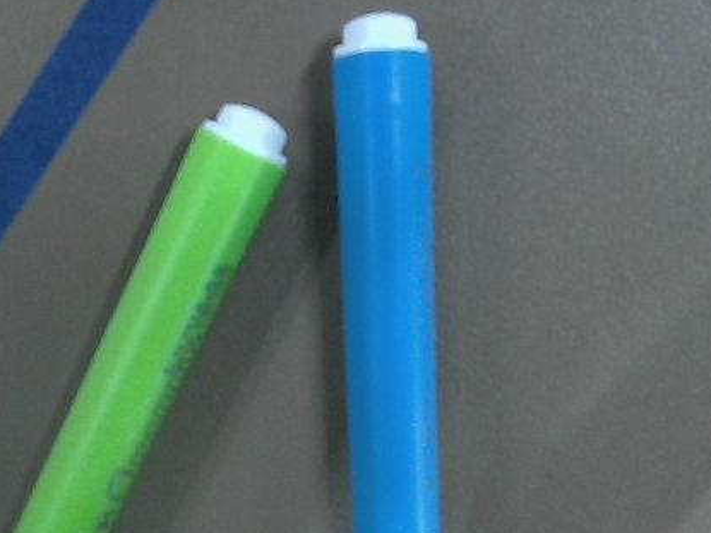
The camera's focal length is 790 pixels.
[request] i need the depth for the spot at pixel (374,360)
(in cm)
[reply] 13.0
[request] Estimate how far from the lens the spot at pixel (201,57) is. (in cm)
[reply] 13.8
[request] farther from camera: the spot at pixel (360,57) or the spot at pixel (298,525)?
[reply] spot at pixel (298,525)
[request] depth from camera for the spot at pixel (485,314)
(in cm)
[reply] 14.6
